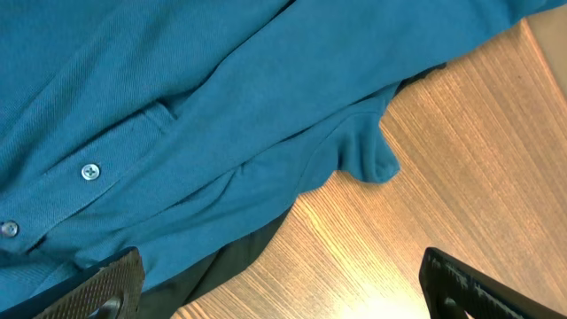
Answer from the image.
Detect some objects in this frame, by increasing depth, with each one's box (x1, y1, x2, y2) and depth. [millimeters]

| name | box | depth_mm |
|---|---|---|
| blue shirt | [0, 0, 564, 309] | 210 |
| black cloth | [138, 209, 290, 319] | 229 |

